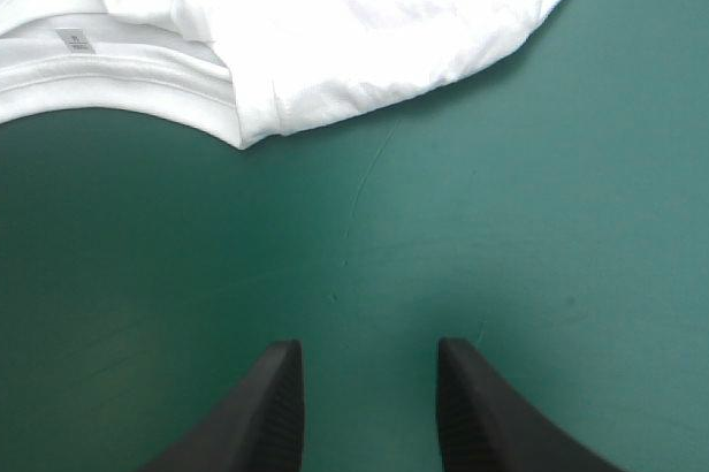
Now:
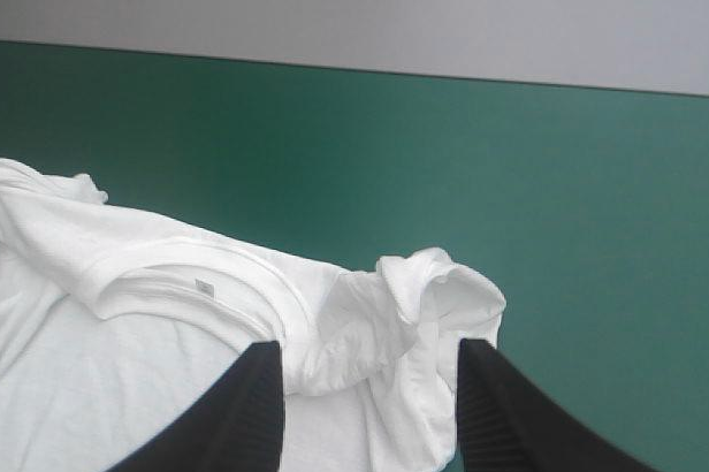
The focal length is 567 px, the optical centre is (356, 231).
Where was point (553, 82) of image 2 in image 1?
out of view
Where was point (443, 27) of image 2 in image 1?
out of view
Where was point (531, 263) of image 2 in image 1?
out of view
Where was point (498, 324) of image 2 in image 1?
out of view
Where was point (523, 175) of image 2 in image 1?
out of view
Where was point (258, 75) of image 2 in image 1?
out of view
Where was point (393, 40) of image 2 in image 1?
out of view
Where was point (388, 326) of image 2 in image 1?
out of view
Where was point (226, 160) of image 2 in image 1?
out of view
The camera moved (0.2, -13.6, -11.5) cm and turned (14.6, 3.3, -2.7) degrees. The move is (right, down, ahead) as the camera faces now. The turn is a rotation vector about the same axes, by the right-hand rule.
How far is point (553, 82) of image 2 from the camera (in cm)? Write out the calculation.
In image 1: out of view, so can't triangulate
Depth by eye ≈ 48.0 cm
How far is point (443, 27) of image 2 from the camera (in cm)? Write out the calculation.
In image 1: out of view, so can't triangulate
Depth by eye ≈ 51.5 cm
